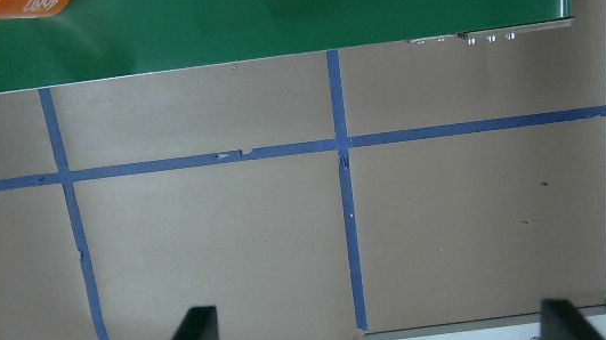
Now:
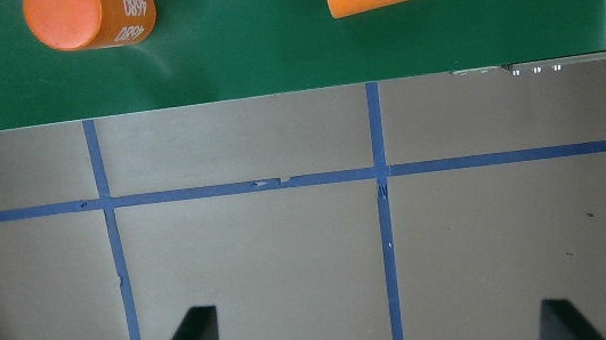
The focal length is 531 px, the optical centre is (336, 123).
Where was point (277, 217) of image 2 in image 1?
[240, 189]
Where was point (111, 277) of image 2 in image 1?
[71, 252]
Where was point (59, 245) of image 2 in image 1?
[17, 221]
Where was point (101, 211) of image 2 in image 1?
[59, 185]
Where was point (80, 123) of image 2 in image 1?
[36, 95]
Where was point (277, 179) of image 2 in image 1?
[239, 151]
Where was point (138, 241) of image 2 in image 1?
[98, 215]
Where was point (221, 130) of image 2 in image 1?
[182, 102]
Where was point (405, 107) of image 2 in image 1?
[366, 79]
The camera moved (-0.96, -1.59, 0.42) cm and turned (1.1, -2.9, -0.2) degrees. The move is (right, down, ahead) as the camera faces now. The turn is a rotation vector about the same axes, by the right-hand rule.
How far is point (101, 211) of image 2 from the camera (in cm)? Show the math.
Match in image 1: (59, 185)
Lens distortion: small
With the camera's turn undone = (59, 185) rotated by (-1.1, 2.9, 0.2) degrees = (92, 193)
Shift in y = 193 − 211 = -18 px
Pixels from centre = 193 − 123 = 70 px
Depth = (focal length × move down − pixels from centre × move ahead) / shift = (531 × (-1.59) − 70 × 0.42) / (-18) = (-844.29 − 29.4) / (-18) = -873.69 / (-18) = 48.5 cm
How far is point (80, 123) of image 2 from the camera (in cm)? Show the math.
Match in image 1: (36, 95)
Lens distortion: small
With the camera's turn undone = (36, 95) rotated by (-1.1, 2.9, 0.2) degrees = (71, 105)
Shift in y = 105 − 123 = -18 px
Pixels from centre = 105 − 123 = -18 px
Depth = (focal length × move down − pixels from centre × move ahead) / shift = (531 × (-1.59) − (-18) × 0.42) / (-18) = (-844.29 − (-7.56)) / (-18) = -836.73 / (-18) = 46.5 cm
